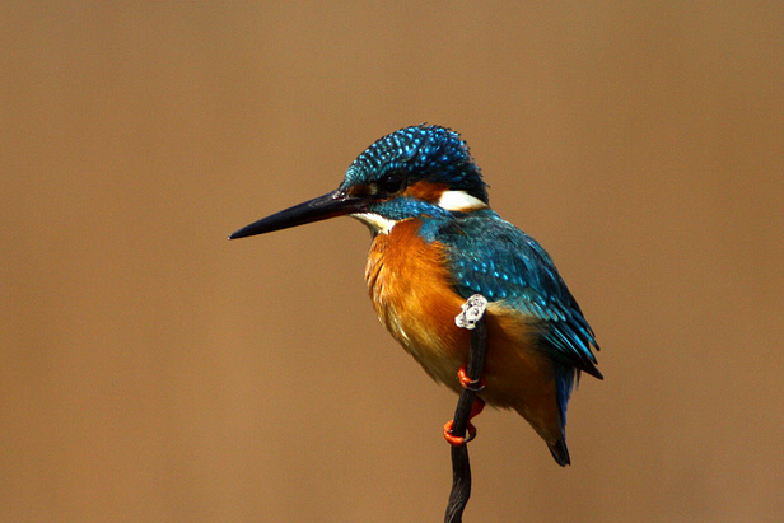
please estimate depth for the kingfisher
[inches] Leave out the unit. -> 14.4
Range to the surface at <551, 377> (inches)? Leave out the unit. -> 14.9
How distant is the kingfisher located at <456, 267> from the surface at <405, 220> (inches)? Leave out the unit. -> 1.1
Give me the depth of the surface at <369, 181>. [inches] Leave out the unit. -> 15.1
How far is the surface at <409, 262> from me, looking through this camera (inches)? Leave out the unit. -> 14.7
